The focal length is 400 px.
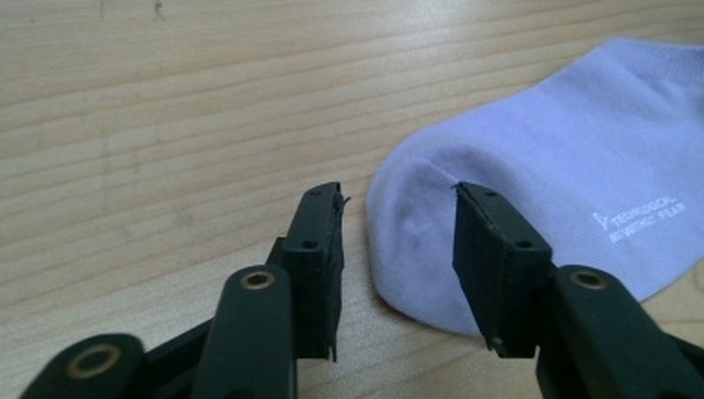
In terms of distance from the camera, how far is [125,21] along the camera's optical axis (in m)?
0.160

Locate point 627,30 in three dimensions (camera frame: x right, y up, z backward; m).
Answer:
(0.134, 0.082, -0.189)

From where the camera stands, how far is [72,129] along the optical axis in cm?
13.3

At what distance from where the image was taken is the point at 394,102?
15.2 cm

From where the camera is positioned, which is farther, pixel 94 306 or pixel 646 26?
pixel 646 26

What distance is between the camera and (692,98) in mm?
161

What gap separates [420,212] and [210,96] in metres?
0.089

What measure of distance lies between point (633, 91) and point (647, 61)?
21 millimetres

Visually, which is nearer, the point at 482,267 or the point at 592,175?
the point at 482,267

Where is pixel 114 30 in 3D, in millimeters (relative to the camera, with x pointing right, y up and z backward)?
(-94, 67, -157)

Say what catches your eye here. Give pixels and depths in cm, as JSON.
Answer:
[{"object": "sock", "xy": [565, 184], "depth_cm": 12.7}]

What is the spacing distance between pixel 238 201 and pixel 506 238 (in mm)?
83

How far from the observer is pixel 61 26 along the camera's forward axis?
0.155m

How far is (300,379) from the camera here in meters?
0.102

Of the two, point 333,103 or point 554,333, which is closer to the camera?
point 554,333

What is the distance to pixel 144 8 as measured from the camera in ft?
0.540

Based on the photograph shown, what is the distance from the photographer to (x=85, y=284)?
0.109 m

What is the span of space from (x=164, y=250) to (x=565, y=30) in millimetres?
194
